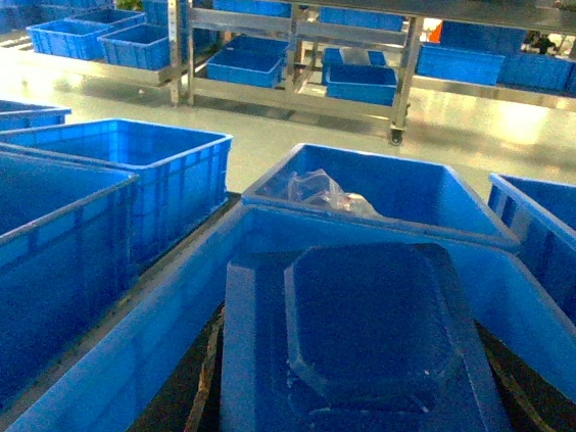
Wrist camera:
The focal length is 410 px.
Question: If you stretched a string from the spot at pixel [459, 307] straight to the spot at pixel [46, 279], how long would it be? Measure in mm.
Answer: It comes to 437 millimetres.

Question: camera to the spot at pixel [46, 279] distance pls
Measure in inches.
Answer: 16.3 inches, roughly.

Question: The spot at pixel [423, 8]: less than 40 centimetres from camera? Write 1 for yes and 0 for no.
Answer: 0

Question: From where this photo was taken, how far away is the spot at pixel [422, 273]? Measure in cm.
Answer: Depth: 7.5 centimetres.

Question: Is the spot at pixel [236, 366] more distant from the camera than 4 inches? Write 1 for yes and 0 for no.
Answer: 0

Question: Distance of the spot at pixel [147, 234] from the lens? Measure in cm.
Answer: The camera is 65.0 centimetres from the spot at pixel [147, 234].

